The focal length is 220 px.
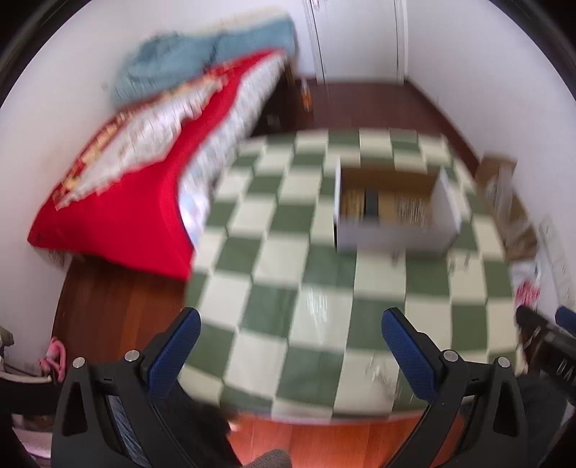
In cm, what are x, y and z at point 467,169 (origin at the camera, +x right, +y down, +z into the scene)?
(102.9, -43.0, 91.3)

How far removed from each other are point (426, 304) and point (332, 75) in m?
2.337

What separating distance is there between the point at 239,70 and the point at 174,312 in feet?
4.091

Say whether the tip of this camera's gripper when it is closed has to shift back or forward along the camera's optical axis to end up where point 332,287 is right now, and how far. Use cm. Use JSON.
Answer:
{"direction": "forward", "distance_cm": 16.6}

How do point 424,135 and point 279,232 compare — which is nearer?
point 279,232

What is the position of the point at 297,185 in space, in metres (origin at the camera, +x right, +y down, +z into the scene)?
(0.015, -0.111, 0.410)

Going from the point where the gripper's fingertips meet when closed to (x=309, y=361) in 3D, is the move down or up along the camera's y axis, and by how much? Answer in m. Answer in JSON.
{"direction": "down", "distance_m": 0.114}

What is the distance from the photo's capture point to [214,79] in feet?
3.253

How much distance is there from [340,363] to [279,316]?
104 millimetres

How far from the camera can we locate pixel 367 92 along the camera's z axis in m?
1.521

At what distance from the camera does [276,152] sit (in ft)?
1.571

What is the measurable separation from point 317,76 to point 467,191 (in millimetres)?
2136

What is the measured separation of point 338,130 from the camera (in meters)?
1.229

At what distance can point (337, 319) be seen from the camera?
273 mm

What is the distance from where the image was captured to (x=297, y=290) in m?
0.304

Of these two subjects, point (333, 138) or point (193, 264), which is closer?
point (193, 264)

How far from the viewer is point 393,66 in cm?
149.4

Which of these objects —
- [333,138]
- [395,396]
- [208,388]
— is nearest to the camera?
[395,396]

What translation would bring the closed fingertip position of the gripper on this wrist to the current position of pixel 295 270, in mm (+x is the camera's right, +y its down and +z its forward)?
(9, 4, 190)

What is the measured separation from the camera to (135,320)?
78.6cm

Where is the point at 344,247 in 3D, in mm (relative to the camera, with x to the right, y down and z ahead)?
(80, 5, 316)

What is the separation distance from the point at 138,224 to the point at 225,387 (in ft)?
1.485

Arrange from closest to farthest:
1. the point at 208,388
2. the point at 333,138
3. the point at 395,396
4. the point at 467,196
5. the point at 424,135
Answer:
1. the point at 395,396
2. the point at 208,388
3. the point at 467,196
4. the point at 333,138
5. the point at 424,135

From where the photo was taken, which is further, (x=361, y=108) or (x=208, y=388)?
(x=361, y=108)

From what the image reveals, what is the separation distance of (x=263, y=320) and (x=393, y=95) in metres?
2.040

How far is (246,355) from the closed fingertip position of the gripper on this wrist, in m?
0.187

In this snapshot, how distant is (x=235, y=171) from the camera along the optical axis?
0.469 metres
